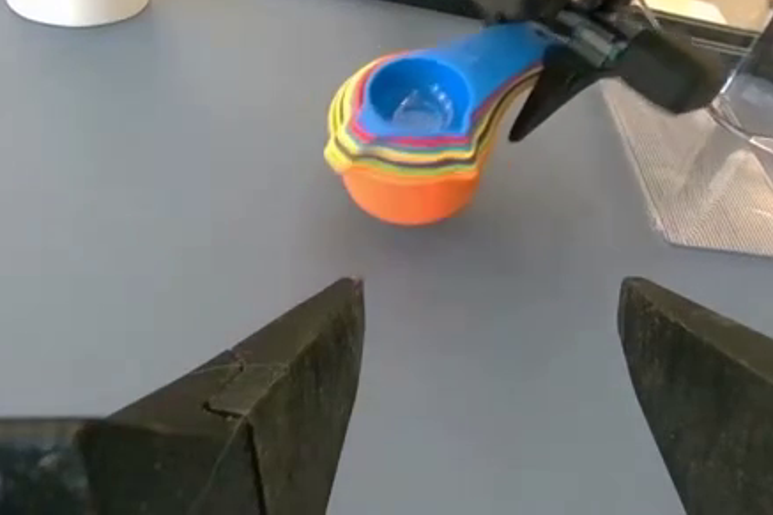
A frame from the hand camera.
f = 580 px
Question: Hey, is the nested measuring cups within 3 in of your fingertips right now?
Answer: nope

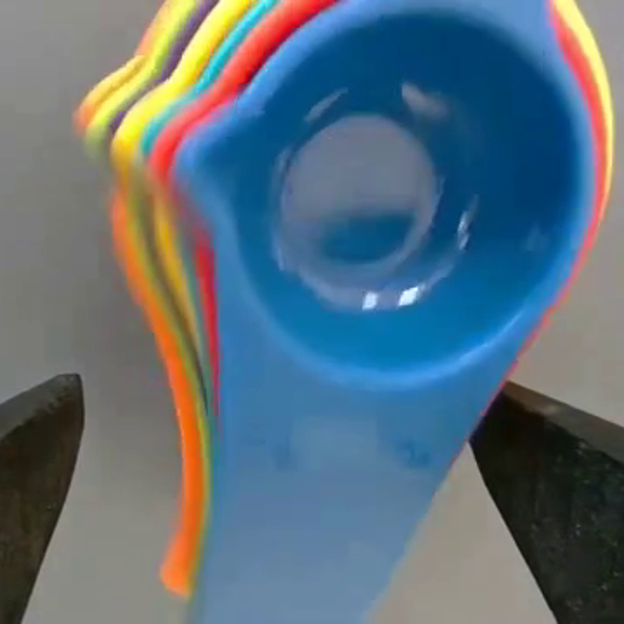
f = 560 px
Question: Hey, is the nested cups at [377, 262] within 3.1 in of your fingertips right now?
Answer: yep

